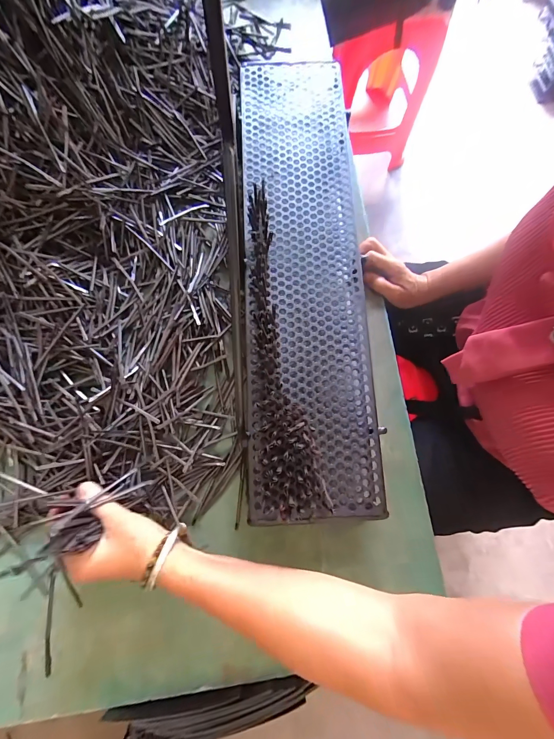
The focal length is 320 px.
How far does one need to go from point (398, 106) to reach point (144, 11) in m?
1.255

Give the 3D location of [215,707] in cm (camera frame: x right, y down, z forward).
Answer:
(-6.4, 35.6, 33.9)

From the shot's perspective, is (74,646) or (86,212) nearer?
(74,646)

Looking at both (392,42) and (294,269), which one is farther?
(392,42)

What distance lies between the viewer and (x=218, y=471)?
15.85 inches

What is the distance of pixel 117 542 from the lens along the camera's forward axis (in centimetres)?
31.0

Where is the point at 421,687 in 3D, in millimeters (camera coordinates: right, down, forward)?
(95, 209, 211)

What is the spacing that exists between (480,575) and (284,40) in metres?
1.420

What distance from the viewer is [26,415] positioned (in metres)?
0.384

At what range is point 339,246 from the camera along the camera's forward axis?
15.55 inches

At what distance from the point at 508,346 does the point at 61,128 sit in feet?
1.800

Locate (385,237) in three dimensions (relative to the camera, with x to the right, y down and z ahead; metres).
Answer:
(0.421, -0.512, 1.250)

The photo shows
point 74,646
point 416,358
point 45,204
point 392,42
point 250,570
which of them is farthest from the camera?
point 392,42

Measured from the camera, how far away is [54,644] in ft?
1.183

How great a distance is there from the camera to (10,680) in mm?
345

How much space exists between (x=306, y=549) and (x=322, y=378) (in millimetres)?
217

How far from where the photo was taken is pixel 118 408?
0.389 metres

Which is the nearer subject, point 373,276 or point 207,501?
point 207,501

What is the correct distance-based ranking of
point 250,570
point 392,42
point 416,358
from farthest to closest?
point 392,42
point 416,358
point 250,570

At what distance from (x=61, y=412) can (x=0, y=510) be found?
13.1cm

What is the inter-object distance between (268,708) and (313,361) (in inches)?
14.46

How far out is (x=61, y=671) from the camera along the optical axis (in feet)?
1.156

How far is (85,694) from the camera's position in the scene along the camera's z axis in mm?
348
